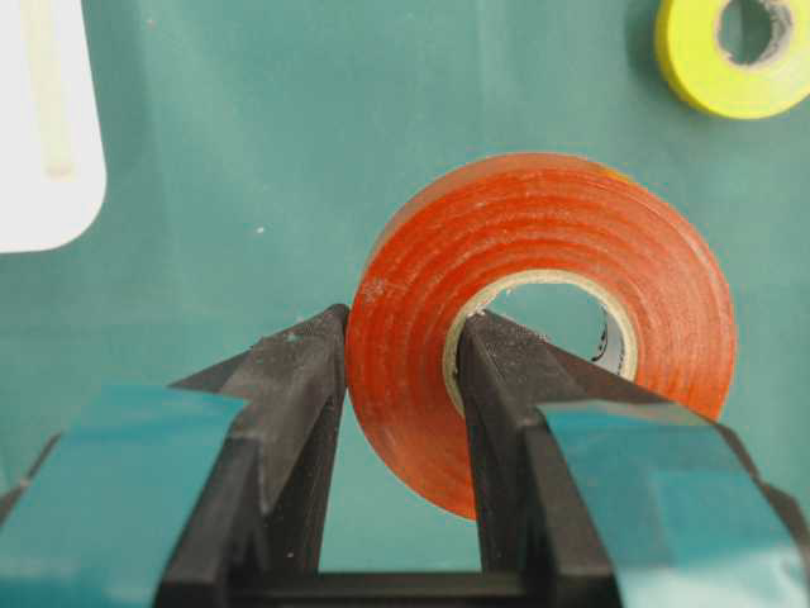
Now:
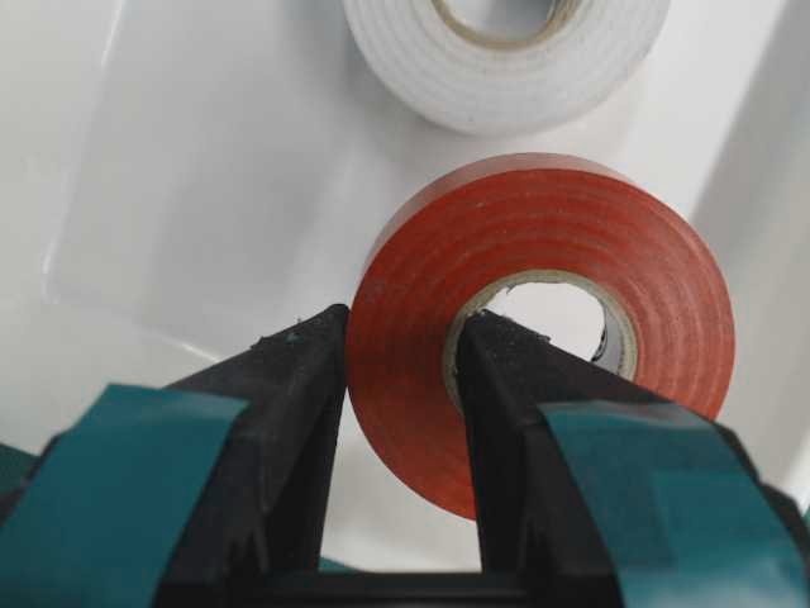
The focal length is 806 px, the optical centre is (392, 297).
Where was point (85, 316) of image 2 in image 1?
out of view
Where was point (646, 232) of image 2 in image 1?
moved
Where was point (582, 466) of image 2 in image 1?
on the gripper
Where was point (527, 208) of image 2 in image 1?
moved
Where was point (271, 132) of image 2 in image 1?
out of view
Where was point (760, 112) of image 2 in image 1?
out of view
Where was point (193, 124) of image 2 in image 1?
out of view
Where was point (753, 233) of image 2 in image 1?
out of view
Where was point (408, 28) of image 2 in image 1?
out of view
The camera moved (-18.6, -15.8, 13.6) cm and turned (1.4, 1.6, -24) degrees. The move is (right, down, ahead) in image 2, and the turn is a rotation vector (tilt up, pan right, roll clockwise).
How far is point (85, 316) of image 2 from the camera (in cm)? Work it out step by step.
In image 1: out of view, so can't triangulate
Depth by eye ≈ 22.1 cm
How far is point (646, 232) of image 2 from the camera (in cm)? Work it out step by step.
In image 1: it moved, so can't triangulate
Depth by eye ≈ 13.0 cm
